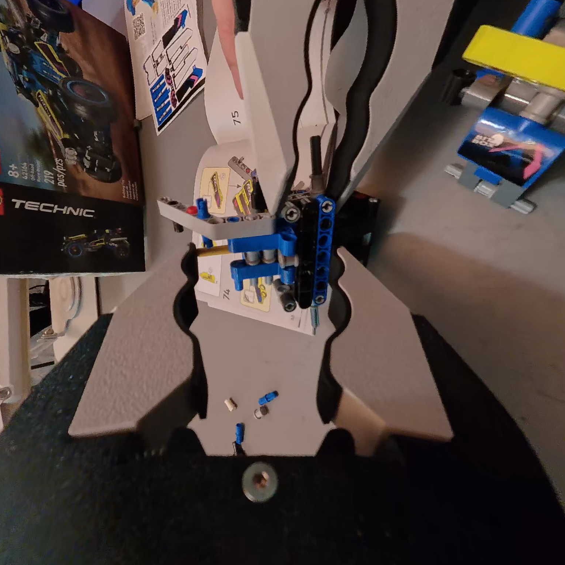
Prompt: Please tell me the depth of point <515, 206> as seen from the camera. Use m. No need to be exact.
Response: 0.14 meters, roughly.

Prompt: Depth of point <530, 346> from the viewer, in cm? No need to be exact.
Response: It's 14 centimeters away.

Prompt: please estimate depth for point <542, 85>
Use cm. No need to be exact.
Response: It's about 9 centimeters away.

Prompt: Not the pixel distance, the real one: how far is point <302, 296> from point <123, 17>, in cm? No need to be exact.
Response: Roughly 39 centimeters.

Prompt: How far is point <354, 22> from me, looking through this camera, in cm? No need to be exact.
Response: Roughly 13 centimeters from the viewpoint.

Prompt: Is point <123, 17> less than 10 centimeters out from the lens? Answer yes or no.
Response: no

